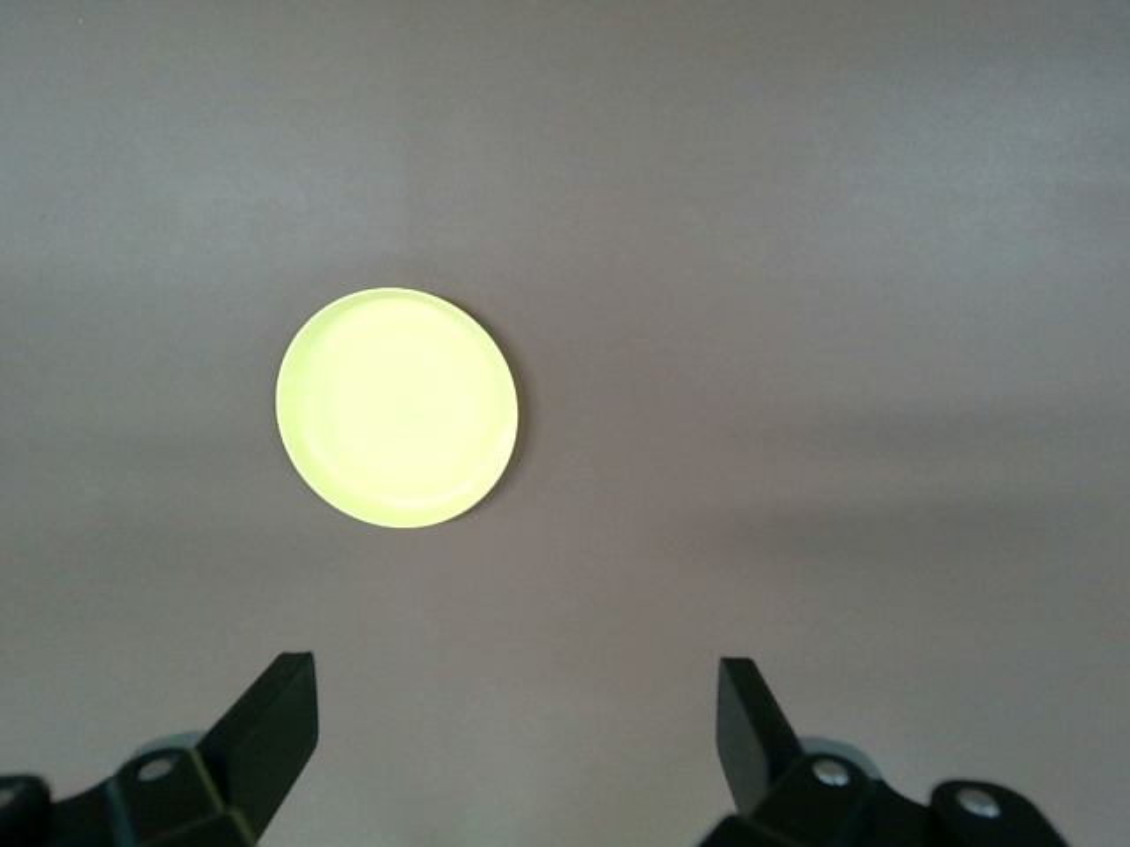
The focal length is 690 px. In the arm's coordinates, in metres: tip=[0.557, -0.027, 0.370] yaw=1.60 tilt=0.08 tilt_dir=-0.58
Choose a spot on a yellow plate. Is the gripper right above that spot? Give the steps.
Yellow plate: pixel (394, 397)
Going straight down, the gripper lands at: (573, 415)
Offset right in the image ≈ -0.138 m
Offset up in the image ≈ 0.015 m
Image right, in the arm's axes = (cos(yaw), sin(yaw)) = (cos(1.60), sin(1.60)) = (-0.029, 1.000)
Image up, in the arm's axes = (-sin(yaw), cos(yaw)) = (-1.000, -0.029)
Move = offset right × image right + offset up × image up = -0.138 × (-0.029, 1.000) + 0.015 × (-1.000, -0.029) = (-0.011, -0.138) m
New position = tip + move = (0.557, -0.027) + (-0.011, -0.138) = (0.546, -0.165) m
Length of the move = √((-0.011)² + (-0.138)²) = 0.138 m
Lined up (within 0.02 m)? 0.138 ≥ 0.02, so no
